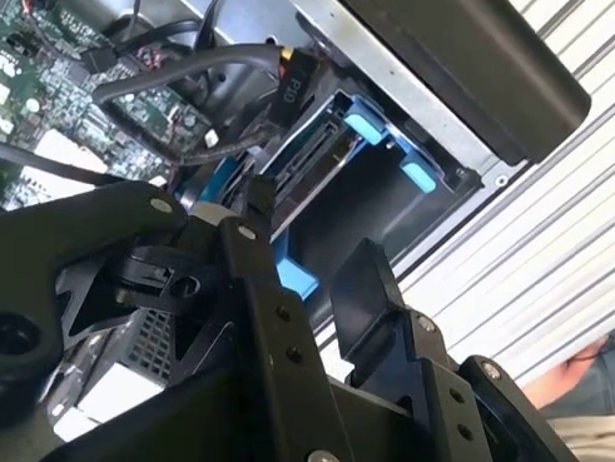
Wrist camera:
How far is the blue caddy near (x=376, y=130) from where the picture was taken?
0.19 m
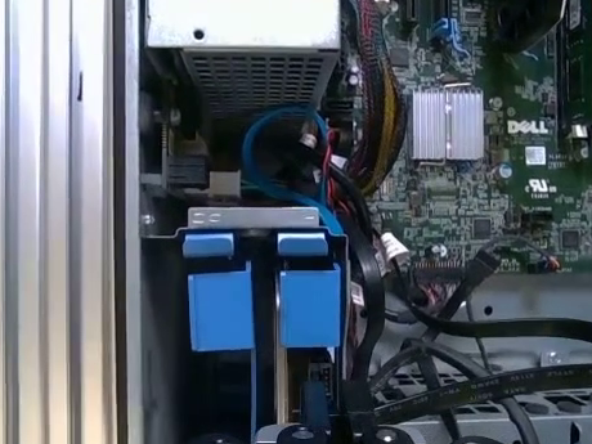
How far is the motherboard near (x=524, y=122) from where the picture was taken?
0.32 m
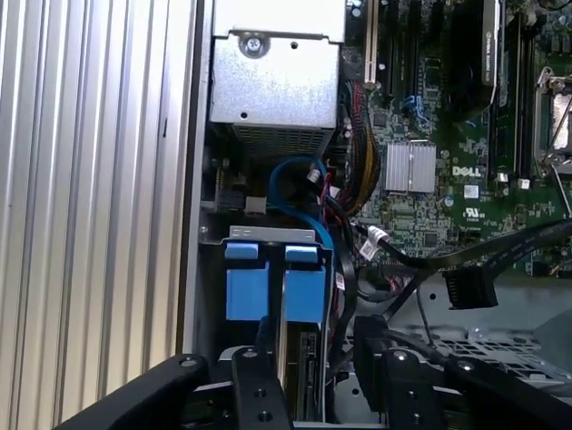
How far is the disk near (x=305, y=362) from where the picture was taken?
0.19 m
